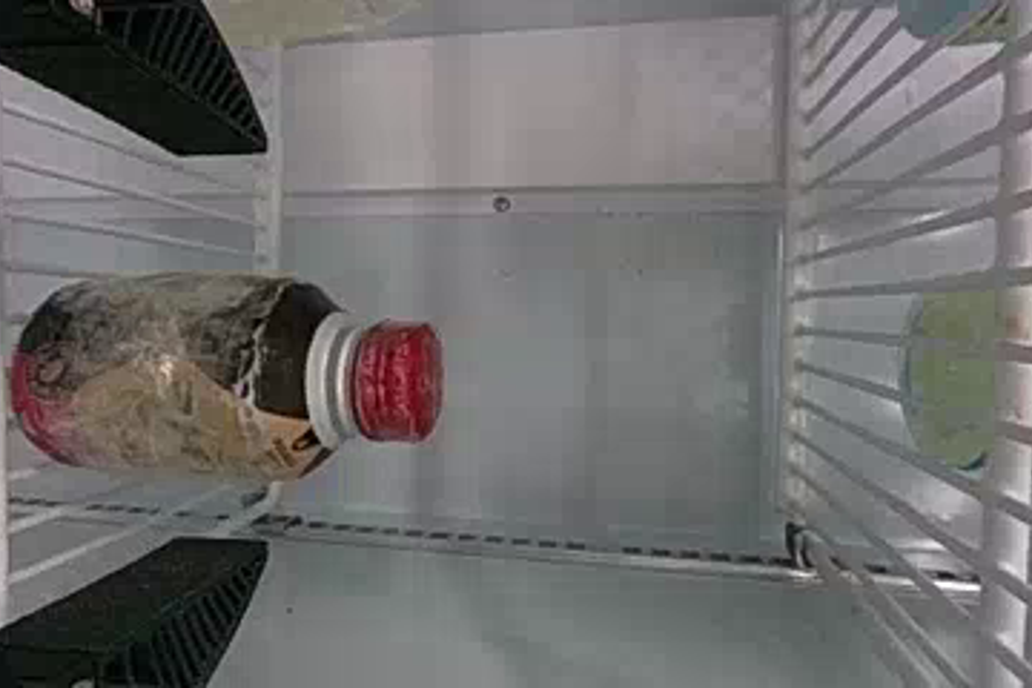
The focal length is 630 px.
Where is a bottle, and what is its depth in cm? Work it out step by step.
Pixel: (190, 374)
Opposite edges: (12, 366), (439, 384)
Size in pixels = √((439 − 12)² + (384 − 366)²) = 427 px
Actual size ≈ 13.2 cm
Distance = focal length × actual size / size in pixels = 630 × 13.2 / 427 = 19.5 cm
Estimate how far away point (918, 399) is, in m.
0.18
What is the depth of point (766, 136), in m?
0.31
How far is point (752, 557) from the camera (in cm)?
29.8
